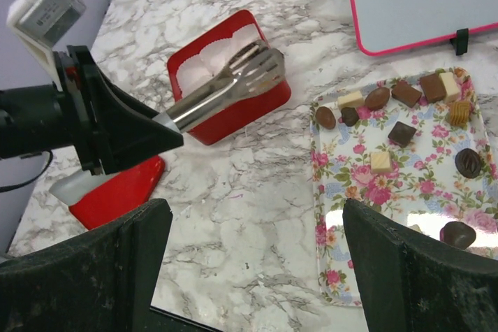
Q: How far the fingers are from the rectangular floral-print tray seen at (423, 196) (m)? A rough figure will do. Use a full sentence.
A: Distance from the claw tips to the rectangular floral-print tray is estimated at 0.30 m.
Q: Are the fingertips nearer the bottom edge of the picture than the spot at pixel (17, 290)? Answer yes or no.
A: No.
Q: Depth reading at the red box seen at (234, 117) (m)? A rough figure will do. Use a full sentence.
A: The estimated depth of the red box seen at (234, 117) from the camera is 0.49 m.
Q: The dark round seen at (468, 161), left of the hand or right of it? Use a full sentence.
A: From the hand's current position, the dark round seen at (468, 161) is to the right.
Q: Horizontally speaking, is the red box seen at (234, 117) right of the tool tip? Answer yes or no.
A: no
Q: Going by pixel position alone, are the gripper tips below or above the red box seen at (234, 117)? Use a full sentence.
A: The gripper tips appear below the red box seen at (234, 117) in the photo.
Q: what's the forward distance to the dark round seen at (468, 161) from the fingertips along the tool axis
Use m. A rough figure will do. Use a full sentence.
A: Only counting the approach direction, the dark round seen at (468, 161) is forward of the fingertip plane by 0.15 m.
